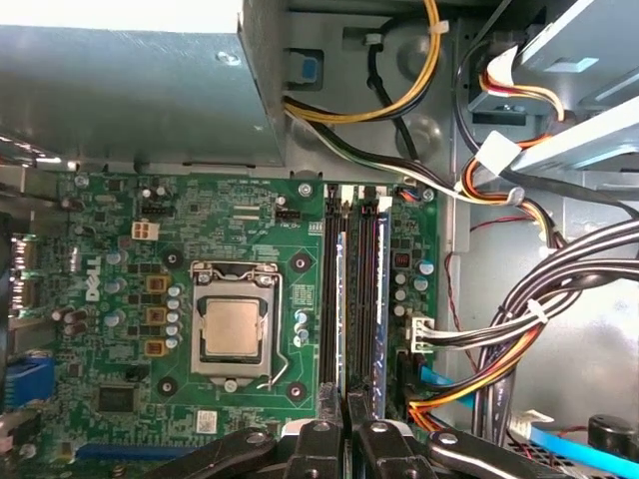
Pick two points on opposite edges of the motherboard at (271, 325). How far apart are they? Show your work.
True size ≈ 20.7 cm
Edge pixels: (46, 325), (410, 325)
Apparent size = 410 - 46 = 364 px
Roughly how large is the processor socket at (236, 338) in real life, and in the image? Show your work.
True size ≈ 6.8 cm
Edge pixels: (236, 262), (236, 380)
Apparent size = 380 - 262 = 118 px
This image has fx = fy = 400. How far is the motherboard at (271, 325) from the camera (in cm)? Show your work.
Depth = focal length × true size / apparent size = 400 × 20.7 / 364 = 22.7 cm
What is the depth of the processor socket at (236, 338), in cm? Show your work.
Depth = focal length × true size / apparent size = 400 × 6.8 / 118 = 23.1 cm
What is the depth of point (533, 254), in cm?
25.1
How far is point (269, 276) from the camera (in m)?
0.231
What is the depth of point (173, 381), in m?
0.230
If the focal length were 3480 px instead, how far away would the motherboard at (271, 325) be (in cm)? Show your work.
Depth = focal length × true size / apparent size = 3480 × 20.7 / 364 = 197.9 cm
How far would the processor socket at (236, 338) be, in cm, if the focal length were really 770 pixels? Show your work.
Depth = focal length × true size / apparent size = 770 × 6.8 / 118 = 44.4 cm
